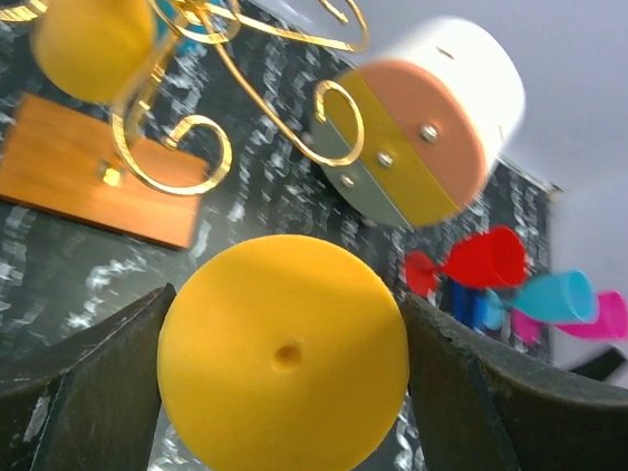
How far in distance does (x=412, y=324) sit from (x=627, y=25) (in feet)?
2.589

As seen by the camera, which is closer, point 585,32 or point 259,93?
point 259,93

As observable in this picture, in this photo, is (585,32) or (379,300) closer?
(379,300)

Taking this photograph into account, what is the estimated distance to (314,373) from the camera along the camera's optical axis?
12.4 centimetres

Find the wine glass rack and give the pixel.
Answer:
[77, 167]

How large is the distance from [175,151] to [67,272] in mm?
200

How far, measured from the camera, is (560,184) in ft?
3.468

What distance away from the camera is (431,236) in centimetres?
78.4

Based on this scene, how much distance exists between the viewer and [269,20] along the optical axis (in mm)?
707

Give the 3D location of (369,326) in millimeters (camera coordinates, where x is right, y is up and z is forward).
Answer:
(16, -26, 127)

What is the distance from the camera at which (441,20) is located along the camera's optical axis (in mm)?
587

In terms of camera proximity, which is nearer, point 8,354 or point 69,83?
point 69,83

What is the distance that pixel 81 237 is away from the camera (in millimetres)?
472

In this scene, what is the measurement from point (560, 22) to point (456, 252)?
0.398 m

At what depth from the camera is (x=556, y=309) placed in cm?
68.7

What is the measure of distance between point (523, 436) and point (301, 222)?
1.889 ft

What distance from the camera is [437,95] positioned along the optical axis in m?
0.488

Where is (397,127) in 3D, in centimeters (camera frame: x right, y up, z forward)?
(10.1, 13.1, 53.8)
